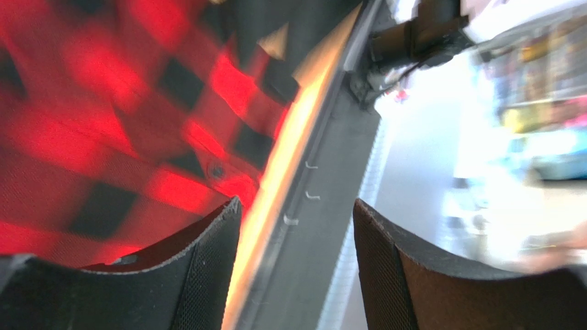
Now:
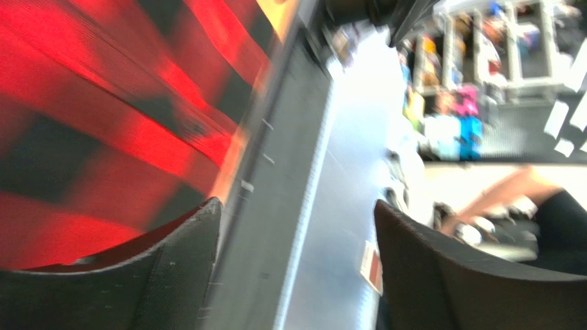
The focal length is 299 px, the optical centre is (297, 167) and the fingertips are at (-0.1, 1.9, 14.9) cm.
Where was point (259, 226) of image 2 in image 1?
[303, 256]
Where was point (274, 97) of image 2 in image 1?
[319, 142]
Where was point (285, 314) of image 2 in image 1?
out of view
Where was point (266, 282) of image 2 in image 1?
[306, 306]
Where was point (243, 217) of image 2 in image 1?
[289, 247]
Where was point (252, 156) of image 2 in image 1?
[296, 195]
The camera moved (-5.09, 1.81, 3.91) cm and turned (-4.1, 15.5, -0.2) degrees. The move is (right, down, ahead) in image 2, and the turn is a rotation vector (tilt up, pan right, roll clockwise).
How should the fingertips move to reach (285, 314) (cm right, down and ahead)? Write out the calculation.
Same point in image 1: out of view, so can't triangulate
Estimated depth ~ 34.8 cm
Right of the camera = (x - centre x) * depth / focal length = (285 - 297) * 34.8 / 299 = -1.4 cm
Down from the camera = (y - centre y) * depth / focal length = (314 - 167) * 34.8 / 299 = 17.1 cm
From the fingertips = (right, down, depth) - fingertips = (-1.4, 17.1, 34.8) - (-0.1, 1.9, 14.9) = (-1.3, 15.2, 19.9) cm
Between the fingers? no
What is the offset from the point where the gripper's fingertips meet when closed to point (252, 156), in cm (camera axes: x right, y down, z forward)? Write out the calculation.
Same point in image 1: (296, 195)
Lens distortion: small
With the camera's turn undone = (296, 195) rotated by (4.1, -15.5, 0.2) degrees = (213, 174)
Disparity in x = 213 - 252 = -39 px
Pixels from centre = 213 - 297 = -84 px
Depth = (focal length * move right - pixels from centre * move ahead) / disparity = (299 * (-5.09) - (-84) * 3.91) / (-39) = (-1521.91 - (-328.44)) / (-39) = -1193.47 / (-39) = 30.6 cm
Right of the camera = (x - centre x) * depth / focal length = (252 - 297) * 30.6 / 299 = -4.6 cm
Down from the camera = (y - centre y) * depth / focal length = (156 - 167) * 30.6 / 299 = -1.1 cm
From the fingertips = (right, down, depth) - fingertips = (-4.6, -1.1, 30.6) - (-0.1, 1.9, 14.9) = (-4.5, -3.0, 15.7) cm
Between the fingers? no
